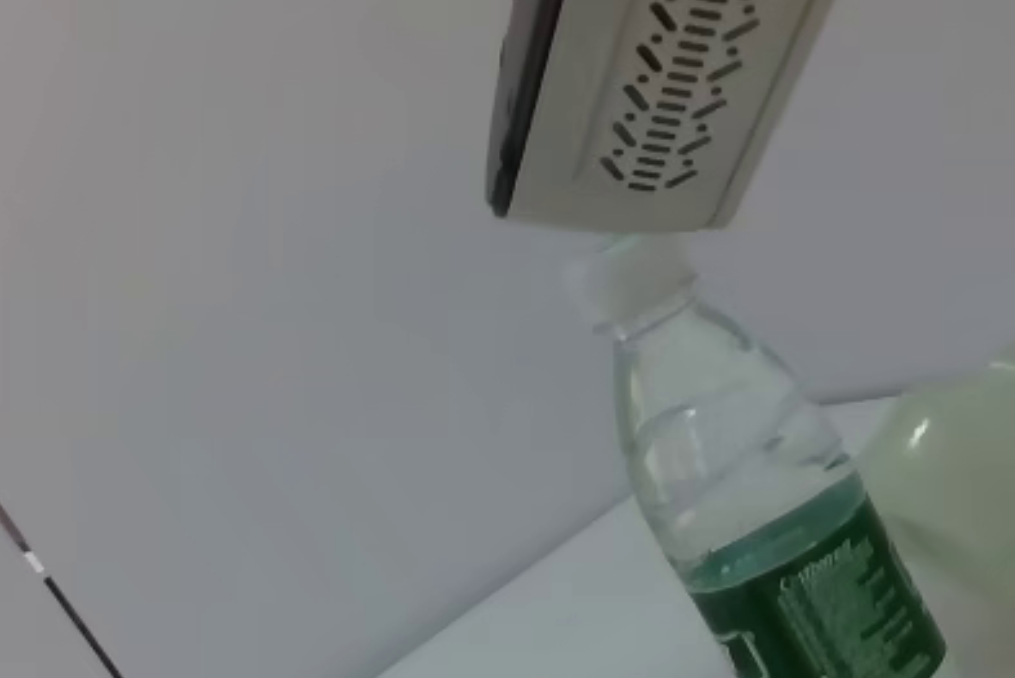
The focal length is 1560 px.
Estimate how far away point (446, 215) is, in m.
0.896
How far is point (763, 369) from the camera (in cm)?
42.7
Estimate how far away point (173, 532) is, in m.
0.845
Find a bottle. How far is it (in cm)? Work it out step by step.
Pixel: (748, 485)
Opposite edges: (677, 569), (854, 470)
Size in pixels = sqrt((854 - 677)^2 + (569 - 470)^2) = 203 px
Actual size ≈ 5.7 cm
Distance from the camera = focal length * actual size / size in pixels = 1560 * 5.7 / 203 = 43.8 cm
